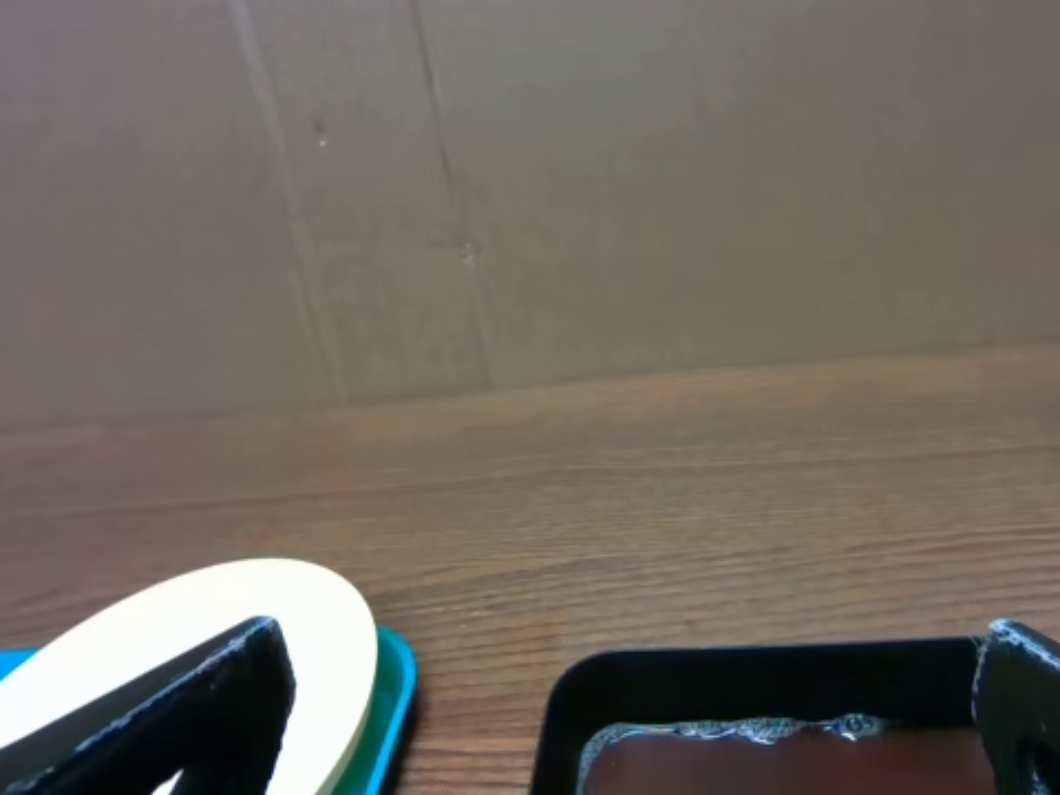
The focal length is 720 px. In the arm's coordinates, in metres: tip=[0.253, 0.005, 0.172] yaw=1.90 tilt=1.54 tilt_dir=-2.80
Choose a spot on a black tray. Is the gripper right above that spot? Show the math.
Black tray: pixel (769, 676)
Spot straight below the gripper: below the picture
Gap right in the picture ≈ 0.036 m
Gap up in the picture ≈ 0.131 m
Picture right, in the arm's axes = (cos(yaw), sin(yaw)) = (cos(1.90), sin(1.90)) = (-0.323, 0.946)
Picture up, in the arm's axes = (-sin(yaw), cos(yaw)) = (-0.946, -0.323)
Move = gap right × picture right + gap up × picture up = 0.036 × (-0.323, 0.946) + 0.131 × (-0.946, -0.323) = (-0.136, -0.008) m
Goal = tip + move = (0.253, 0.005) + (-0.136, -0.008) = (0.117, -0.003) m
Length of the move = √((-0.136)² + (-0.008)²) = 0.136 m
Lined up (within 0.02 m)? 0.136 ≥ 0.02, so no
